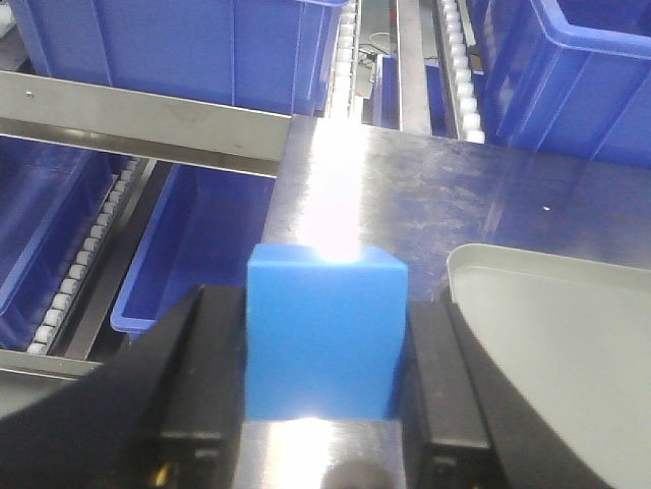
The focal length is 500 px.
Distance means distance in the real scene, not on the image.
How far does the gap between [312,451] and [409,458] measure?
0.686 feet

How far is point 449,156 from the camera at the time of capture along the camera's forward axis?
53.4 cm

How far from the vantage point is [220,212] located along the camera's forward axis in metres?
1.157

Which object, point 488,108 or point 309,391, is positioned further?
point 488,108

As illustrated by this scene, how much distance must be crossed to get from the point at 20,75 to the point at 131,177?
654 mm

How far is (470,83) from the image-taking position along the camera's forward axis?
705 millimetres

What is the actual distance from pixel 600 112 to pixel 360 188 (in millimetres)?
276

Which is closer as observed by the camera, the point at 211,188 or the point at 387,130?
the point at 387,130

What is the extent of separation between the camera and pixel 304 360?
103 millimetres

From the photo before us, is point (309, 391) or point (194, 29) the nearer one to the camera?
point (309, 391)

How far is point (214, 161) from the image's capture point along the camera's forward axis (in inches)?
24.60

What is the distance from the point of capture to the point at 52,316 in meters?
0.935

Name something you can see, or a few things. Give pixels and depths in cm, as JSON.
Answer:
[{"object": "steel tabletop", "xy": [427, 195], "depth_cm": 47.9}, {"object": "grey tray", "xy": [570, 326], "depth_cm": 37.0}, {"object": "blue block", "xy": [323, 351], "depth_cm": 10.2}, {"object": "shelf", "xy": [143, 124], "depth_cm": 59.5}]

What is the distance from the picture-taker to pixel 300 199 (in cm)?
45.0

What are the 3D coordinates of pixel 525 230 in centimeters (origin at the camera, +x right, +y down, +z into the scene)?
(19.1, 0.8, 45.7)

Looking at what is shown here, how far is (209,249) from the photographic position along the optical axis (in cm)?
108.8

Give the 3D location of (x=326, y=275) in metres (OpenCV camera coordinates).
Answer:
(0.002, 0.010, 0.097)

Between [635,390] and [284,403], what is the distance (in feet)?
1.066
